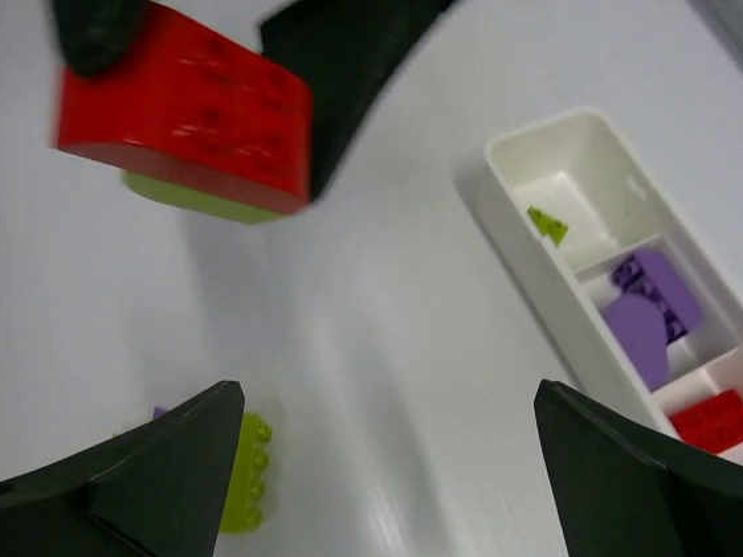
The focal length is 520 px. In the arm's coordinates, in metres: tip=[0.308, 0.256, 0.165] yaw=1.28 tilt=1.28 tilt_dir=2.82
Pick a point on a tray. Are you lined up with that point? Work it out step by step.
Tray: at (547, 127)
Going straight down, the gripper lands at: (362, 481)
Gap right in the image: about 0.119 m
Gap up in the image: about 0.223 m
Image right, in the arm's axes = (cos(yaw), sin(yaw)) = (cos(1.28), sin(1.28)) = (0.287, 0.958)
Image up, in the arm's axes = (-sin(yaw), cos(yaw)) = (-0.958, 0.287)
Move = gap right * image right + gap up * image up = 0.119 * (0.287, 0.958) + 0.223 * (-0.958, 0.287) = (-0.179, 0.178) m
Goal = tip + move = (0.308, 0.256) + (-0.179, 0.178) = (0.129, 0.434) m
Length of the move = sqrt((-0.179)^2 + 0.178^2) = 0.252 m
Lined up (within 0.02 m)? 0.252 >= 0.02, so no
